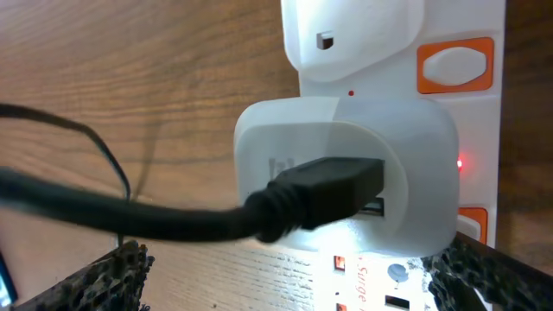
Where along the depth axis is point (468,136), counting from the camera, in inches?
3.5 inches or so.
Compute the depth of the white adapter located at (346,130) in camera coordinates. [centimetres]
The camera is 7.0 centimetres from the white adapter located at (346,130).
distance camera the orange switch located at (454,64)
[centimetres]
About 8.5 centimetres from the camera.
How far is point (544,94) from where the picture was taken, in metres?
Roughly 0.094 metres.
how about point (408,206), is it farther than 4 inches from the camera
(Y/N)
N
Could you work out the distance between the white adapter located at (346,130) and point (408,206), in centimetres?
I'd say 2.3 centimetres.
